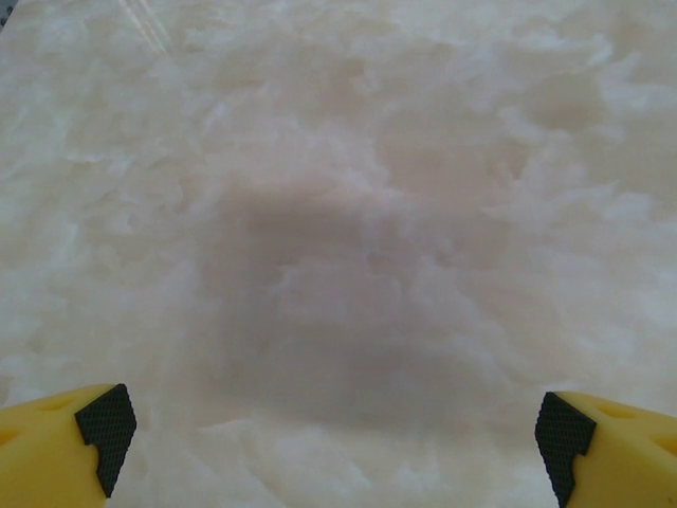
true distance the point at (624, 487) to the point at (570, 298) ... 4.5 in
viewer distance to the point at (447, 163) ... 7.8 in
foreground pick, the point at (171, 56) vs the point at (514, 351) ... The point at (514, 351)
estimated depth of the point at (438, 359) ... 6.5 in
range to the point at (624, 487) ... 2.7 in
